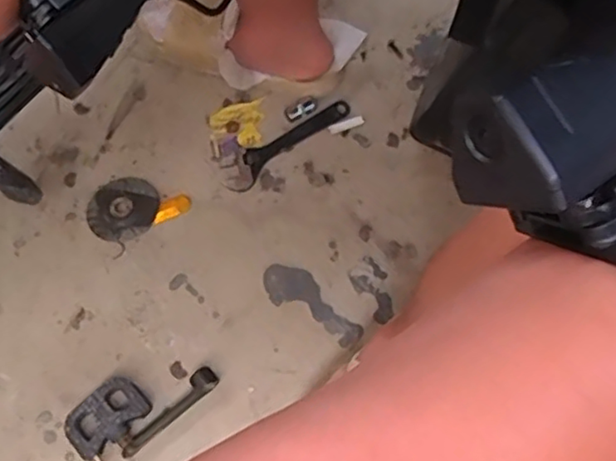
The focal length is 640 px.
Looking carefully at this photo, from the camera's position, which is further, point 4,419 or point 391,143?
point 391,143

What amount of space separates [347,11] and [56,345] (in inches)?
24.82

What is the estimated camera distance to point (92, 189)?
0.823m

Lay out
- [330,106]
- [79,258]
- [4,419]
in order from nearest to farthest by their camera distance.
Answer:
[4,419]
[79,258]
[330,106]

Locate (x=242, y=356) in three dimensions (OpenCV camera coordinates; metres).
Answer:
(-0.077, 0.146, 0.741)

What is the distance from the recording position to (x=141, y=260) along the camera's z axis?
785 millimetres

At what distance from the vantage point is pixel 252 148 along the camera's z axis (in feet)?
2.723

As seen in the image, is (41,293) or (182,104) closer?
(41,293)

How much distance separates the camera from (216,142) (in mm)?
845

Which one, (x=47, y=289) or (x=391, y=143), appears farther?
(x=391, y=143)

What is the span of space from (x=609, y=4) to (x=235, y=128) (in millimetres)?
585

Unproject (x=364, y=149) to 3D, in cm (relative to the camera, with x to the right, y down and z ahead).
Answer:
(7.5, -10.8, 85.2)

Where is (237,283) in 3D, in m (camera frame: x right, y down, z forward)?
(-0.085, 0.065, 0.775)

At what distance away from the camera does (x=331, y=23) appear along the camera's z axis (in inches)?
35.10

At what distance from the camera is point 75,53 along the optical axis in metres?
0.306

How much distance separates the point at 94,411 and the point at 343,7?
2.194 feet

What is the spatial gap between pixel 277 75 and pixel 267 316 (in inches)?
13.15

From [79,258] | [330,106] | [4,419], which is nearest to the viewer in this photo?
[4,419]

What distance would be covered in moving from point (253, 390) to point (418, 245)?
0.890 ft

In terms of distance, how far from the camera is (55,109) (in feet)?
2.855

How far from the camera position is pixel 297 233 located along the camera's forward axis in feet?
2.629

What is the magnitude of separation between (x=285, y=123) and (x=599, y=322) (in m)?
0.743

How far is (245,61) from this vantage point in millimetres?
844
